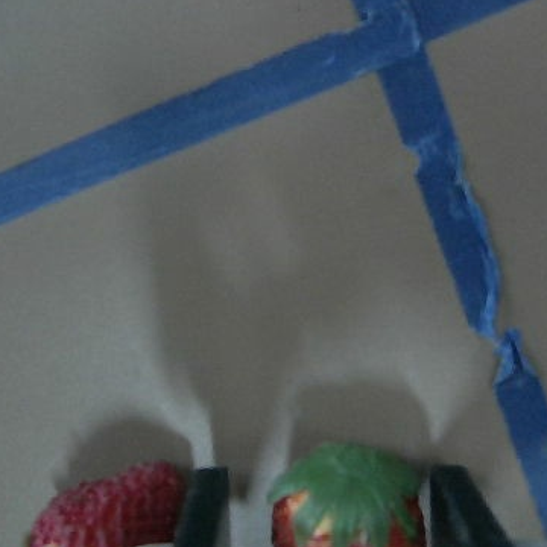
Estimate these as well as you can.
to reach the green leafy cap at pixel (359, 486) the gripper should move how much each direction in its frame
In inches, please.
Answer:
0.2 inches to the right; 0.6 inches up; 0.8 inches back.
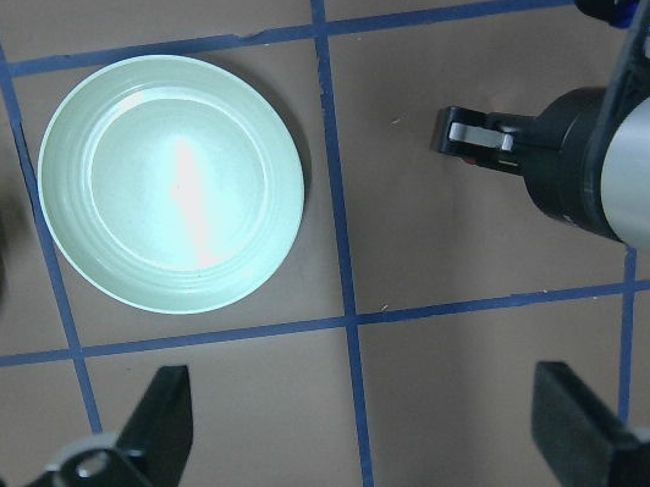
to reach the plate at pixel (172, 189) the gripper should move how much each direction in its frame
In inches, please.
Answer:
5.2 inches to the left; 0.6 inches up; 11.6 inches forward.
